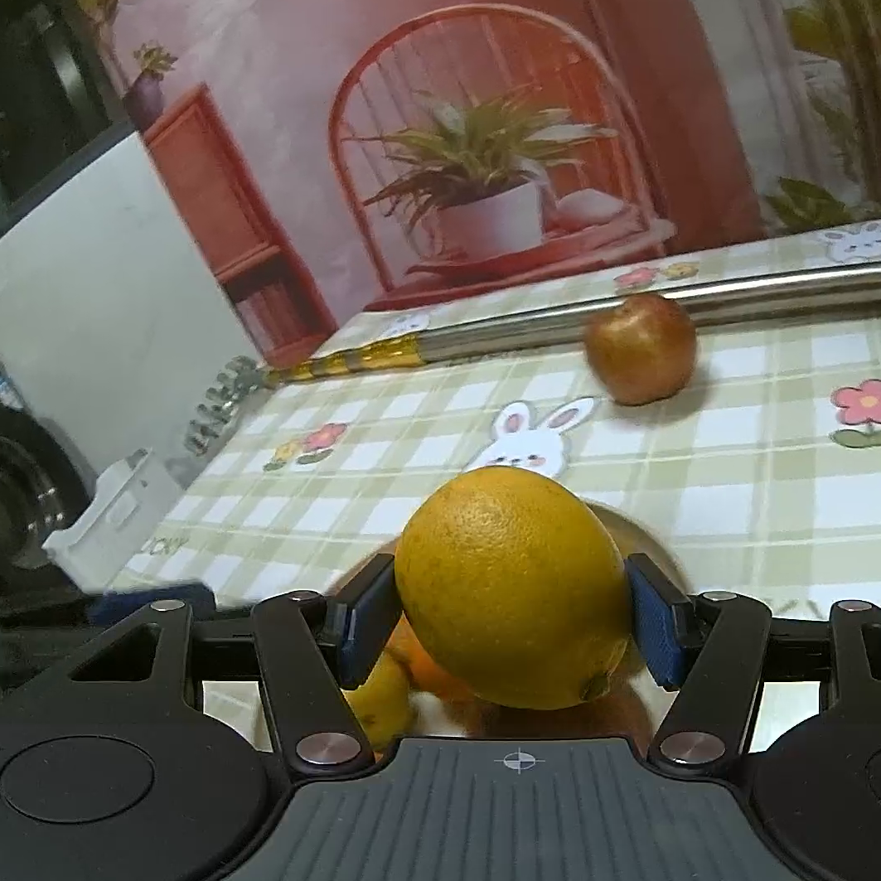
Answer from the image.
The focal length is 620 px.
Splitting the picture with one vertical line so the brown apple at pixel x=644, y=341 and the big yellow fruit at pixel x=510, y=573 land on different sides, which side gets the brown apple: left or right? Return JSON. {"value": "right"}
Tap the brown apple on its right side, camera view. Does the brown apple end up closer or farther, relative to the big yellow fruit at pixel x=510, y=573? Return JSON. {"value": "closer"}
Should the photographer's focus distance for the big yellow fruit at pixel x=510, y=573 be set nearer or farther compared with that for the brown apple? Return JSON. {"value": "nearer"}
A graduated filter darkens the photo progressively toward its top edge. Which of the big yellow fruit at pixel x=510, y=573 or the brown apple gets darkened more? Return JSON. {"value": "the brown apple"}
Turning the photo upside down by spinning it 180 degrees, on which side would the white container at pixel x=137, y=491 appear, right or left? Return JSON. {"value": "right"}
